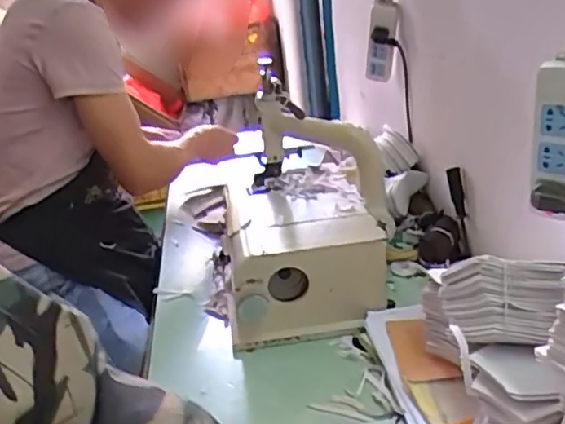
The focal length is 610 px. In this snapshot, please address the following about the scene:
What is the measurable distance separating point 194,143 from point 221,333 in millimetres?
448

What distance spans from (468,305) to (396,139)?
57.5 cm

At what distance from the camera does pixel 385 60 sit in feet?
3.938

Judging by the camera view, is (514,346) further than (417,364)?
No

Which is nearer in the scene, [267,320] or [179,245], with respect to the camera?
[267,320]

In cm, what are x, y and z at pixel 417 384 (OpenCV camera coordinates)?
(15.9, 20.3, 71.7)

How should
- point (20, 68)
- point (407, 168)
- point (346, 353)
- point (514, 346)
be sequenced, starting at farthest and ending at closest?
1. point (407, 168)
2. point (20, 68)
3. point (346, 353)
4. point (514, 346)

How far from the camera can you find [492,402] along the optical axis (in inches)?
24.09

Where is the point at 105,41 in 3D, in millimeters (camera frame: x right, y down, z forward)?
(-280, -269, 962)

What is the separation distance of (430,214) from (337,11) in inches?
28.84

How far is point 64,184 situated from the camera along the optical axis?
1.054 metres

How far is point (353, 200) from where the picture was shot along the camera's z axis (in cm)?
95.7

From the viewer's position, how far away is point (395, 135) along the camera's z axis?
1191mm

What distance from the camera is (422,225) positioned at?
1.121 metres

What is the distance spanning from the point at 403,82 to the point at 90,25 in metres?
0.632

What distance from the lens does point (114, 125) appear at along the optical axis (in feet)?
3.293

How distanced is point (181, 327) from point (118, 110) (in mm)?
366

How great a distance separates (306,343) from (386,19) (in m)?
0.642

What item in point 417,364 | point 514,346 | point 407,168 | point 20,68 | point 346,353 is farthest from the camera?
point 407,168

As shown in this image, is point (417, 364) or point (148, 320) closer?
point (417, 364)

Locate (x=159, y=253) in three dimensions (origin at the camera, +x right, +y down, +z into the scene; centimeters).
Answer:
(-24.3, 8.3, 119.6)

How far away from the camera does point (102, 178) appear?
1109mm

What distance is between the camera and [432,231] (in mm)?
1042
